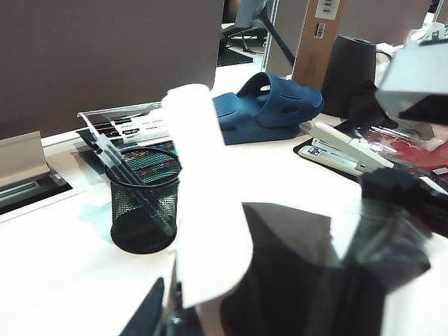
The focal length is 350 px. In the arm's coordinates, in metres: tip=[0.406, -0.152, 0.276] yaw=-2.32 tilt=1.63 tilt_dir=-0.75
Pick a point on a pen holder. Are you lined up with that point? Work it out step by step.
Pen holder: at (144, 208)
Going straight down, the gripper lands at: (169, 291)
Offset right in the picture ~ -0.064 m
Offset up in the picture ~ 0.294 m
Picture right, in the arm's axes = (cos(yaw), sin(yaw)) = (cos(-2.32), sin(-2.32)) = (-0.681, -0.732)
Picture up, in the arm's axes = (-sin(yaw), cos(yaw)) = (0.732, -0.681)
Move = offset right * picture right + offset up * picture up = -0.064 * (-0.681, -0.732) + 0.294 * (0.732, -0.681) = (0.259, -0.153) m
New position = tip + move = (0.406, -0.152) + (0.259, -0.153) = (0.665, -0.305) m
Length of the move = sqrt(0.259**2 + (-0.153)**2) = 0.301 m
Lined up (within 0.02 m)? 0.301 >= 0.02, so no
